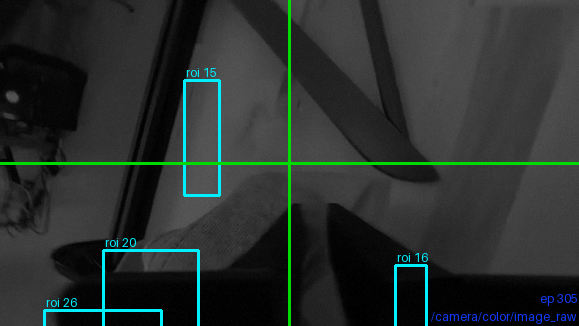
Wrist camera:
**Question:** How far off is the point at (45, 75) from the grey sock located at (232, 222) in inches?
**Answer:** 108.0

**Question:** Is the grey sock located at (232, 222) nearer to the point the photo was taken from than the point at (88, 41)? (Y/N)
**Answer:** Y

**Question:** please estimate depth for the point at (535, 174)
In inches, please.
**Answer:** 4.6

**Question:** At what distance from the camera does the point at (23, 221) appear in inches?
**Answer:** 104.0

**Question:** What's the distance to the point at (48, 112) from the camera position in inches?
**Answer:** 85.6

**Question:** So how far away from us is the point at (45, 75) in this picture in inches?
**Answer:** 83.0

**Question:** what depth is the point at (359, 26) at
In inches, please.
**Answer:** 6.4

